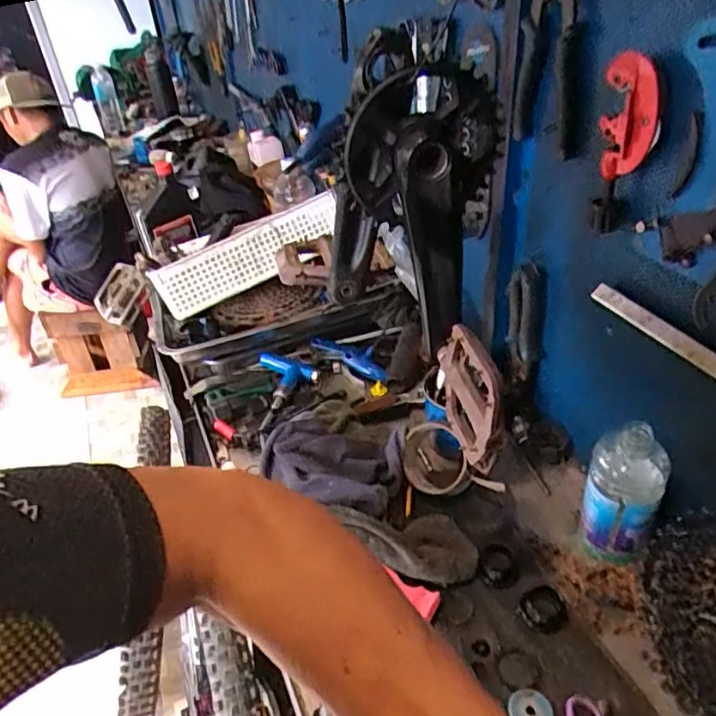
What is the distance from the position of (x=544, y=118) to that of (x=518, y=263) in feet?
0.55

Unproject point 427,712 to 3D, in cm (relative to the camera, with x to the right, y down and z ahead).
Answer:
(3.4, 17.1, 28.8)

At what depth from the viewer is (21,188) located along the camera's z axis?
6.122 ft

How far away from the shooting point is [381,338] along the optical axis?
3.264 ft

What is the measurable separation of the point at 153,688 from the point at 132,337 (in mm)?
1449

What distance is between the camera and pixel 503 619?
0.61 metres

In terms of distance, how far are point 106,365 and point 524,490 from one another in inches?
80.74

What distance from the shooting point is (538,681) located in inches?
21.68

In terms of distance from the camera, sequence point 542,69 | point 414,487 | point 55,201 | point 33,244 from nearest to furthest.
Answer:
point 542,69
point 414,487
point 55,201
point 33,244

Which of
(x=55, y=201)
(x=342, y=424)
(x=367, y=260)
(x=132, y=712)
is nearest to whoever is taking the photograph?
(x=367, y=260)

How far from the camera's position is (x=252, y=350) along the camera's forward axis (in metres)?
0.94

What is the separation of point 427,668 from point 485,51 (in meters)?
0.65

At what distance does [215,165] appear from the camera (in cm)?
157.0

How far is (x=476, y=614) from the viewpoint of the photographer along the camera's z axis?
24.09 inches

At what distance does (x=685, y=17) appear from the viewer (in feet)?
1.47

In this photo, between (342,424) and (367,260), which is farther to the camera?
(342,424)

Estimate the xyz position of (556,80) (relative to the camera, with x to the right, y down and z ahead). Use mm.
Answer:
(197, -276, 591)

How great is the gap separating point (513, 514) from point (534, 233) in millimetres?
330

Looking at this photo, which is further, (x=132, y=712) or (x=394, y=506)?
(x=132, y=712)

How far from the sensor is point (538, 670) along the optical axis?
0.56 m

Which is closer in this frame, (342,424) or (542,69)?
(542,69)

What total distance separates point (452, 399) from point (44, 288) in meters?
1.94

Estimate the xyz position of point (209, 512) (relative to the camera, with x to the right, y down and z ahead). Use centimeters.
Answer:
(-7.7, 8.0, 30.9)
